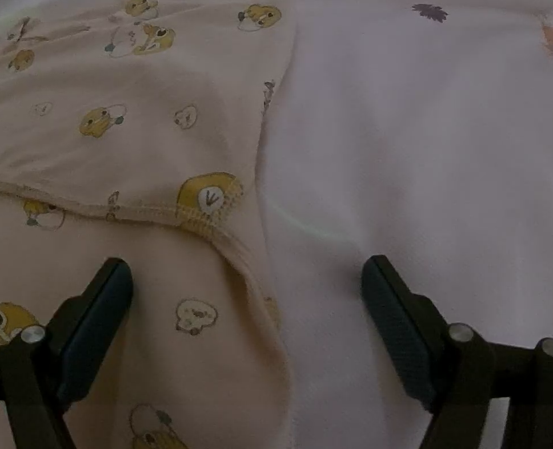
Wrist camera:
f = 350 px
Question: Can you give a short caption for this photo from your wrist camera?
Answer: Gripper over patterned fabric on a pale surface

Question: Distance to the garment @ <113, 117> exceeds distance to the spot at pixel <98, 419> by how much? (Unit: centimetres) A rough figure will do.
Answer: 6 cm

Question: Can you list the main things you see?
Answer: Printed cloth, pale surface, dark gripper fingers

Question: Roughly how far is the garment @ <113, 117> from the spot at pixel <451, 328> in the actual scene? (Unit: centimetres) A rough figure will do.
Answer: 16 cm

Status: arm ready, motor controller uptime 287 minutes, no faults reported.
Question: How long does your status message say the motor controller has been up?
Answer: 287 minutes

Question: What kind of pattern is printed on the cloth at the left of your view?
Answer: Small cartoon animals

